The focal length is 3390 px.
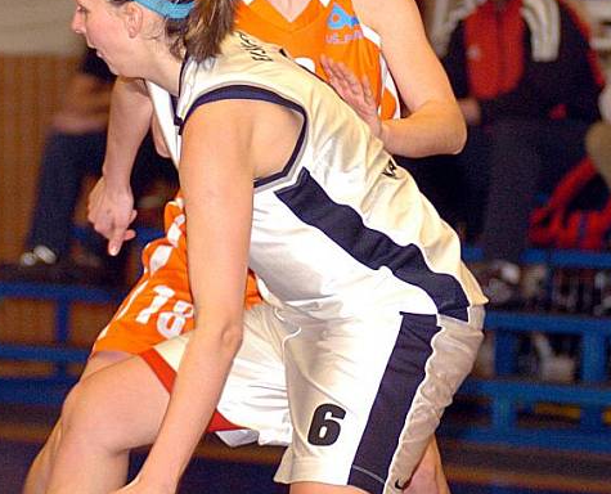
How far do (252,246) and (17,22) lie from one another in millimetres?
13170

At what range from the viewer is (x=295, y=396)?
5.74 meters

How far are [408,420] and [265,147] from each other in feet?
2.03

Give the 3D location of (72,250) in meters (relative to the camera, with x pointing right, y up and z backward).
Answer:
(-1.08, -0.02, -15.76)

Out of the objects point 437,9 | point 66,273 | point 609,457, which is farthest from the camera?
point 437,9

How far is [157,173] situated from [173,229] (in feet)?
26.4

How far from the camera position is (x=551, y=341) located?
14793 millimetres

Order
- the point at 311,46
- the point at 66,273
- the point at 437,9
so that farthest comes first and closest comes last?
the point at 437,9 > the point at 66,273 > the point at 311,46

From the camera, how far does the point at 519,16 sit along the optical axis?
13.7m

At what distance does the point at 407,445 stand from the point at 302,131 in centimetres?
60

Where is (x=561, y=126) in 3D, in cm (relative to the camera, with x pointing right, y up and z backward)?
(102, 48, -1347)

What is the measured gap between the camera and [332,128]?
545 cm

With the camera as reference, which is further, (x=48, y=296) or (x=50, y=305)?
(x=50, y=305)

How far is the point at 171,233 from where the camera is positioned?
6.85 meters

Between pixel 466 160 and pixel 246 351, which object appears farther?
pixel 466 160

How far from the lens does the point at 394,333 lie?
5.61 metres

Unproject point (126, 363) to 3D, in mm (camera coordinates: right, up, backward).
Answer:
(-327, -213, -6192)

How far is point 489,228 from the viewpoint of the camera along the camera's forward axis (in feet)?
42.1

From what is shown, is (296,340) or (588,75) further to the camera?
(588,75)

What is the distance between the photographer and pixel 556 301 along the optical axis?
46.9ft

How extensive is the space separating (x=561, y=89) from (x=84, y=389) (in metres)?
7.64

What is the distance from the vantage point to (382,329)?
18.4 ft

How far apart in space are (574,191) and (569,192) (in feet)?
0.10
